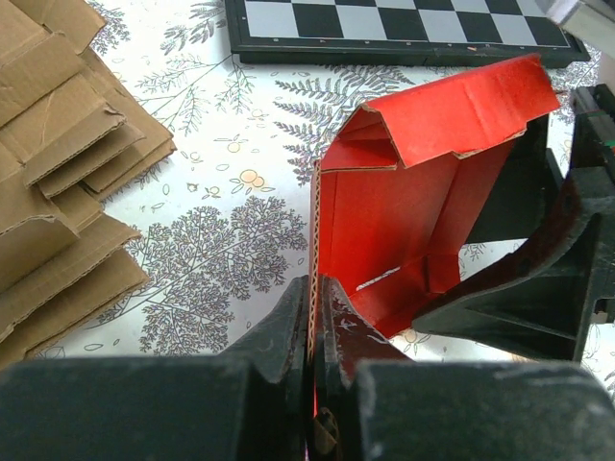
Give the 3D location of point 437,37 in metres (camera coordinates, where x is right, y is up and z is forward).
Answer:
(0.106, 0.157, 0.333)

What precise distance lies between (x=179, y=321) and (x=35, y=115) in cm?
14.4

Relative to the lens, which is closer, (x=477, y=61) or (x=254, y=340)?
(x=254, y=340)

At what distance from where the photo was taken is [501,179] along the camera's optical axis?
0.227 m

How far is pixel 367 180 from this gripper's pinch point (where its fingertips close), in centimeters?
5.5

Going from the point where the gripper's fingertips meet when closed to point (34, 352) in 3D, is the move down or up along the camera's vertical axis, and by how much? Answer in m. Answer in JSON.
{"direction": "down", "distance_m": 0.034}

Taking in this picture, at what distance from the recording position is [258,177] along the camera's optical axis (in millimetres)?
277

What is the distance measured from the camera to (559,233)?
5.79 inches

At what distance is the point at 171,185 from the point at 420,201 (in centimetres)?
15.4

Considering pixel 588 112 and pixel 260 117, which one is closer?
pixel 588 112

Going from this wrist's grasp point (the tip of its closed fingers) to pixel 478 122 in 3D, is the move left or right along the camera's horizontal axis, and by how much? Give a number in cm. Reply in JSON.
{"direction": "right", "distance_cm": 5.3}

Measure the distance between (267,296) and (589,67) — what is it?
38.1cm

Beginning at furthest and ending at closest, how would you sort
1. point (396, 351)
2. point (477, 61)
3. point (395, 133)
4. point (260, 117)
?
1. point (477, 61)
2. point (260, 117)
3. point (395, 133)
4. point (396, 351)

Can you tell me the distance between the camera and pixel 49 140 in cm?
23.7

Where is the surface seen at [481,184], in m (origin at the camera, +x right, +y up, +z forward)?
(0.093, 0.024, 0.217)

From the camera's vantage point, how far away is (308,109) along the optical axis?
306 millimetres

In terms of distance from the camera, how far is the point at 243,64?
1.025 ft

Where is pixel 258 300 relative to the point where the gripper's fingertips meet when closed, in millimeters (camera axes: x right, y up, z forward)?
(-33, -21, 96)

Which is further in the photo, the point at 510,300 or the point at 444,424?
the point at 510,300

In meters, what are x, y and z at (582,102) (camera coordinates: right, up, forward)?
(0.122, 0.057, 0.178)

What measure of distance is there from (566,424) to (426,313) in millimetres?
188

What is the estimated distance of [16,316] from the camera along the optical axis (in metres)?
0.166

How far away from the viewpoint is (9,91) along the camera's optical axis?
0.225 meters

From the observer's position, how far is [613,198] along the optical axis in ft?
0.422

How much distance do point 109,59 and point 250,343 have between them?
0.283 m

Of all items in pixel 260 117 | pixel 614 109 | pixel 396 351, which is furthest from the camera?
pixel 260 117

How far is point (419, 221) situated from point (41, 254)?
18.6 cm
